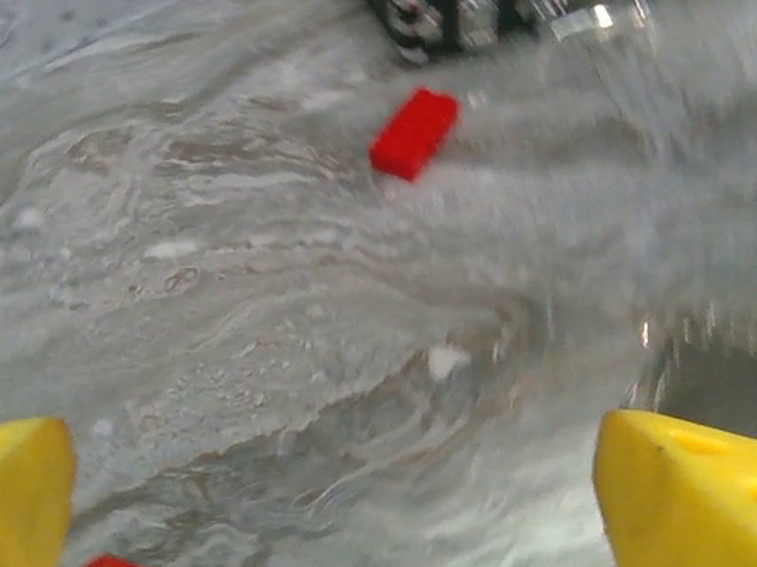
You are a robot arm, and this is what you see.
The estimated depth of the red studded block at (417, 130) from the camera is 424 mm.
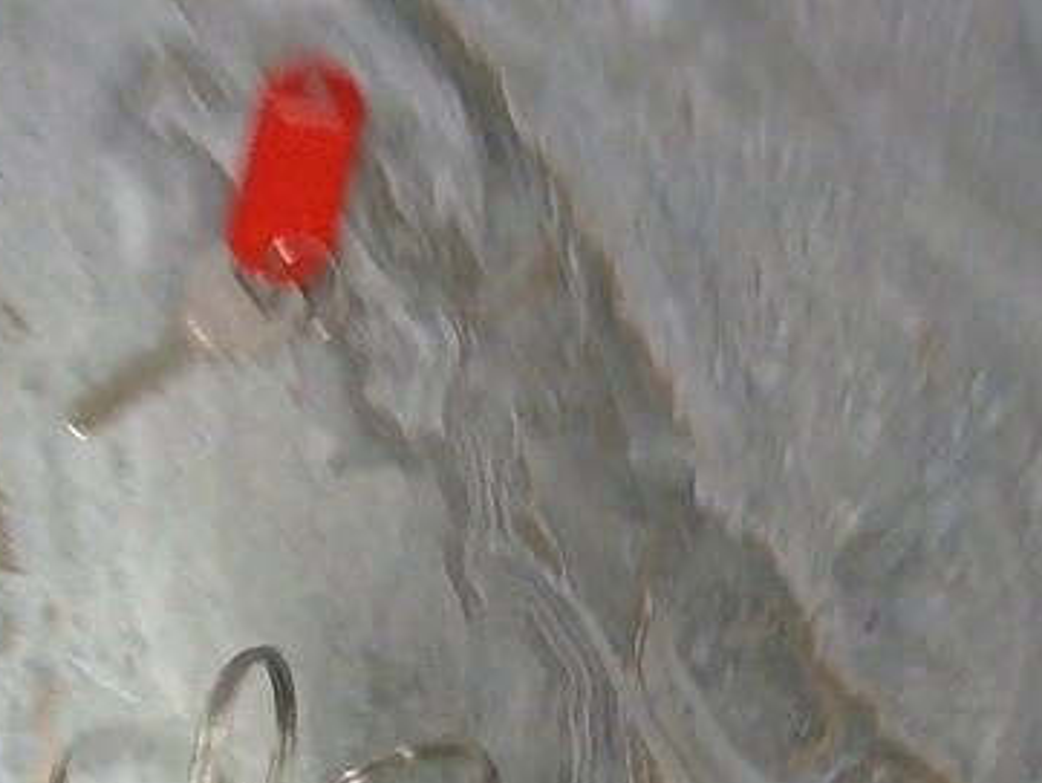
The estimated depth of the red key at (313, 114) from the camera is 227 mm.
